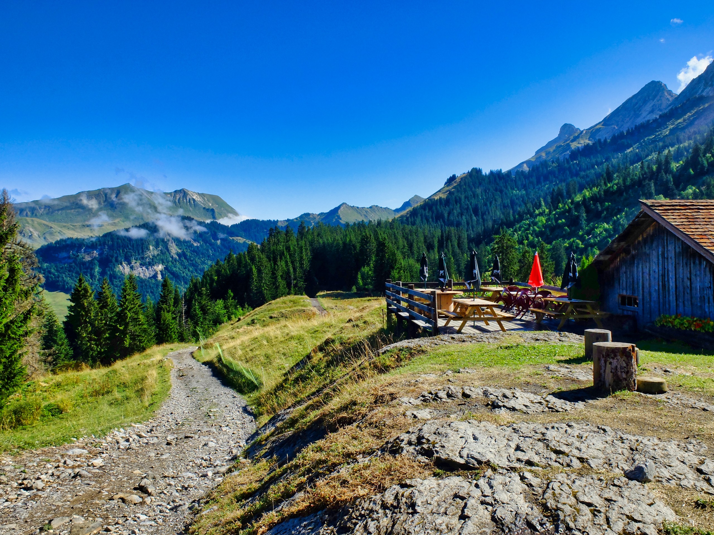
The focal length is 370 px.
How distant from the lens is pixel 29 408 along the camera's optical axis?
13.5m

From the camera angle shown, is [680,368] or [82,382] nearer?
[680,368]

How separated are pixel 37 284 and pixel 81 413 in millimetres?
15300

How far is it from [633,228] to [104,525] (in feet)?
64.4

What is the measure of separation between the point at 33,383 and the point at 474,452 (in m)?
20.9

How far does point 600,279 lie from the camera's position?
17.6m

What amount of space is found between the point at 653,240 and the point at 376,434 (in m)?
15.2

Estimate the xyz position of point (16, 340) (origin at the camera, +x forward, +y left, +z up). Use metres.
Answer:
(13.69, 12.75, -2.75)

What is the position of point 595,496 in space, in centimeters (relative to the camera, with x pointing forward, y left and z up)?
(353, -230, -221)

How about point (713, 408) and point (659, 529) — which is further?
point (713, 408)

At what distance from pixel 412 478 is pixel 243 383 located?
1618 centimetres

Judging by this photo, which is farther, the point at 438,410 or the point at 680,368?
the point at 680,368

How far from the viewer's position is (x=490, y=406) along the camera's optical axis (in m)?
6.06

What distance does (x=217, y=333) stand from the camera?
48500mm

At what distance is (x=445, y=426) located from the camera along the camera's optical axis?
5297 mm

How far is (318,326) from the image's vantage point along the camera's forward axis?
2444 cm

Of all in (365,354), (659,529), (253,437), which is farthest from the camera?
(365,354)

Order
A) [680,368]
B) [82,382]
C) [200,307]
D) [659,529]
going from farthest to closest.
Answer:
[200,307] → [82,382] → [680,368] → [659,529]

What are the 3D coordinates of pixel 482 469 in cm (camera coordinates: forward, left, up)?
(414, -143, -230)

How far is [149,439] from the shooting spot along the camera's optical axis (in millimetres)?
12047

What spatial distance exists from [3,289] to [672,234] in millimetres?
25146

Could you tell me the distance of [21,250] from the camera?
2542cm

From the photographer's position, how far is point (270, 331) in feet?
92.1
